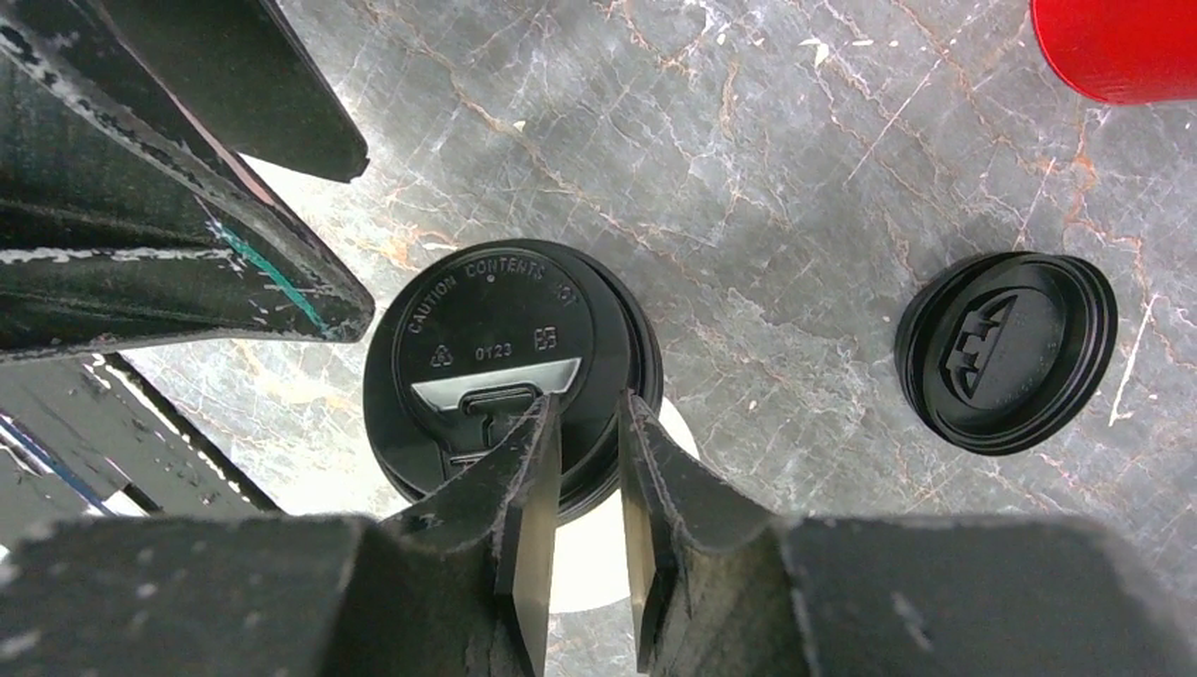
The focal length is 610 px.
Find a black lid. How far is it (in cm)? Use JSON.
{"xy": [1008, 327], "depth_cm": 27.0}
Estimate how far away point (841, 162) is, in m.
0.265
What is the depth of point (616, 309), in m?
0.168
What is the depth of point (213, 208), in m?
0.100
